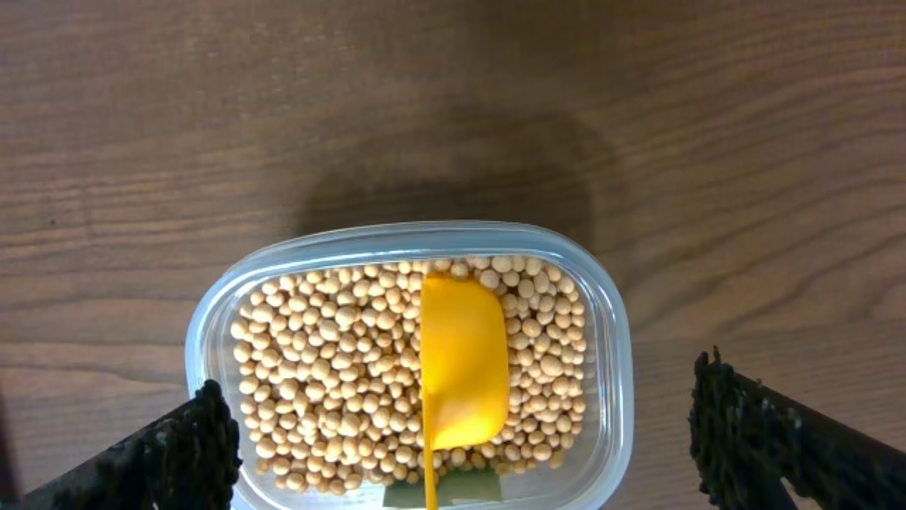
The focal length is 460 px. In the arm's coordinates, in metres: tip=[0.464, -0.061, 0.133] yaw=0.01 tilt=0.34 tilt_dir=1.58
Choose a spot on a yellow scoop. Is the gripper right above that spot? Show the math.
Yellow scoop: at (463, 332)
Spot straight below the gripper: (449, 333)
Offset right in the image ~ 0.005 m
Offset up in the image ~ 0.000 m
Image right, in the arm's axes = (cos(yaw), sin(yaw)) = (cos(0.01), sin(0.01)) = (1.000, 0.010)
Image up, in the arm's axes = (-sin(yaw), cos(yaw)) = (-0.010, 1.000)
Move = offset right * image right + offset up * image up = 0.005 * (1.000, 0.010) + 0.000 * (-0.010, 1.000) = (0.005, 0.000) m
New position = tip + move = (0.464, -0.061) + (0.005, 0.000) = (0.469, -0.061) m
Distance to move = sqrt(0.005**2 + 0.000**2) = 0.005 m
Lined up (within 0.02 m)? 0.005 < 0.02, so yes
